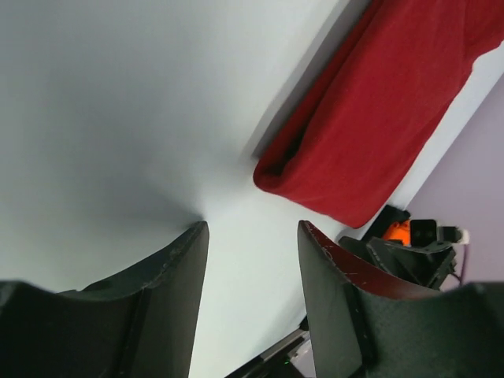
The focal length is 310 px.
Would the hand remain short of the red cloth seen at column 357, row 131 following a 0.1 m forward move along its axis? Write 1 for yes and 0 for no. 0
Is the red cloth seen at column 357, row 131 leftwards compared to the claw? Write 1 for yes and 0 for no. 0
